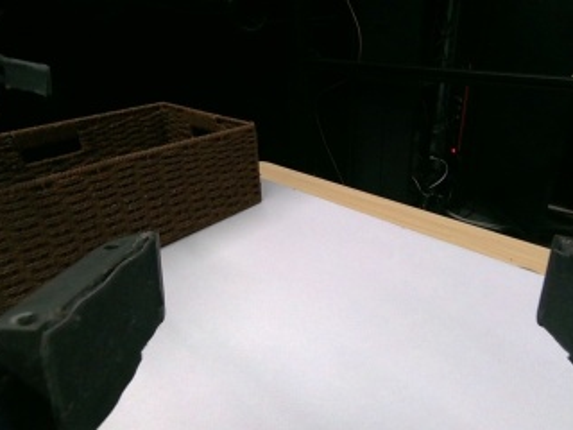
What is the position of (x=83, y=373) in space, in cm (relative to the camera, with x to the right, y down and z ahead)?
(-3.5, 2.7, 6.9)

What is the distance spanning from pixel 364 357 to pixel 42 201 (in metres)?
0.34

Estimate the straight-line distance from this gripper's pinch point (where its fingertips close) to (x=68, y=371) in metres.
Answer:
0.07

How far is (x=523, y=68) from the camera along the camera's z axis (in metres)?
1.34

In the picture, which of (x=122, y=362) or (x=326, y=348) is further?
(x=326, y=348)

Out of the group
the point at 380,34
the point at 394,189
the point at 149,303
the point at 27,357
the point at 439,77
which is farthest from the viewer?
the point at 394,189

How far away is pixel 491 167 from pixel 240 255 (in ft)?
4.47

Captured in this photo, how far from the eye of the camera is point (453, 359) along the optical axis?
31.1 cm

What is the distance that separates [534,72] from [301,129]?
0.86 metres

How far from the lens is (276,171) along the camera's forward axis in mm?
753

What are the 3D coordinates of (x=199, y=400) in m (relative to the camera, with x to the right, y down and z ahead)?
(-0.066, 0.142, 0.302)

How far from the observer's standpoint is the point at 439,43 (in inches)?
63.73

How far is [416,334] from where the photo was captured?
0.34m

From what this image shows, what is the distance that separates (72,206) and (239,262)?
183 mm

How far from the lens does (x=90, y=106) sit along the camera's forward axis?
3.383 feet

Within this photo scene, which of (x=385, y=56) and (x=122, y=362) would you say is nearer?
(x=122, y=362)

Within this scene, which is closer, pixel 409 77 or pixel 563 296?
pixel 563 296

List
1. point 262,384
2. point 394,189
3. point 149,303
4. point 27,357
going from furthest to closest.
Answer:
point 394,189 → point 262,384 → point 149,303 → point 27,357

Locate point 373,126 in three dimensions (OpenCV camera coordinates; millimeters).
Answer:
(368, -374, 1619)

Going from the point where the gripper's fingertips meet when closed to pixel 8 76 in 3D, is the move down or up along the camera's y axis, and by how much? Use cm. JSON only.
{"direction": "up", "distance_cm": 12.5}

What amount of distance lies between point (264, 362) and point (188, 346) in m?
0.07

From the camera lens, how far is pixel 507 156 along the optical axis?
141.2 centimetres

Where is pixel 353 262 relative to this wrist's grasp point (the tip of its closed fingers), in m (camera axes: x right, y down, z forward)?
(0.062, 0.048, 0.332)

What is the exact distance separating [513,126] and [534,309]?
122.9cm

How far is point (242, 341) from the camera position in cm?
35.2

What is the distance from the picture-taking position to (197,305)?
40.0 centimetres

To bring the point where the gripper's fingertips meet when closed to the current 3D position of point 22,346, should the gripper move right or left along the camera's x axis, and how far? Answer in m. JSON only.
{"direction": "left", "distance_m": 0.055}
